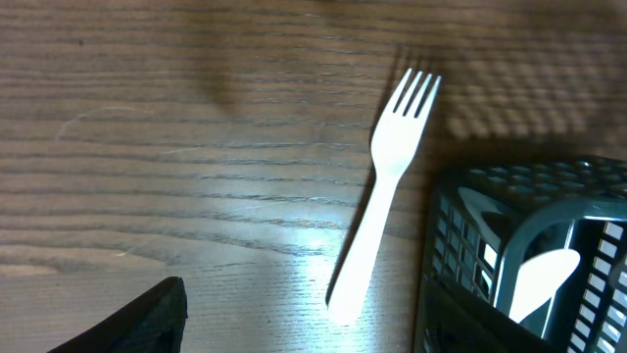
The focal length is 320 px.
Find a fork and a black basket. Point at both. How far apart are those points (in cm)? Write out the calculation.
Fork: pixel (399, 128), depth ≈ 17.4 cm
Black basket: pixel (514, 211), depth ≈ 13.0 cm
Difference across the image ≈ 5.4 cm
Depth difference = 17.4 - 13.0 = 4.4 cm
Distance = sqrt(difference across the image^2 + depth difference^2) = sqrt(5.4^2 + 4.4^2) = 7.0 cm
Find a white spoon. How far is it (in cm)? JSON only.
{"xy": [545, 271], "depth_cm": 19.5}
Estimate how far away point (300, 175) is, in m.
0.178
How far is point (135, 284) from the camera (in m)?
0.191
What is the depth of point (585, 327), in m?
0.206
